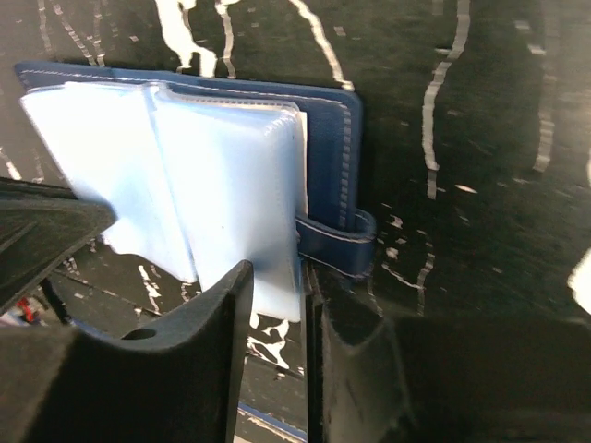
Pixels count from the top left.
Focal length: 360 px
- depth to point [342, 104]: 11 centimetres.
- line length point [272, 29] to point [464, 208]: 8 centimetres.
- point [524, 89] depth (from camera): 9 centimetres.
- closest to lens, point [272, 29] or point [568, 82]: Point [568, 82].
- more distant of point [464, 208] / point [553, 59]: Point [464, 208].
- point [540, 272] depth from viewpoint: 11 centimetres.
